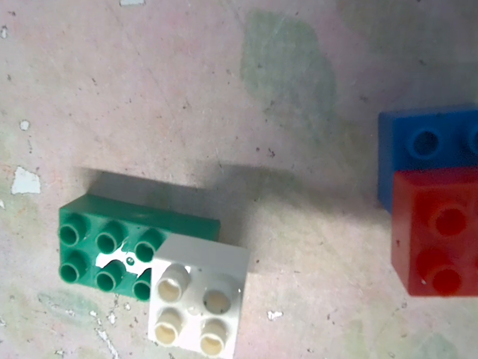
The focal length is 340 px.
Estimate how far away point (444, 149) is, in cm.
10.4
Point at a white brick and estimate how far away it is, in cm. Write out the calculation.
Position in the image: (198, 295)
Edges: (150, 290), (241, 302)
Size in the image = √((241 - 150)² + (302 - 290)²) = 92 px
Actual size ≈ 3.0 cm
Depth = focal length × actual size / size in the image = 340 × 3.0 / 92 = 11.1 cm
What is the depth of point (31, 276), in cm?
17.5
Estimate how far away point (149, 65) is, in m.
0.14
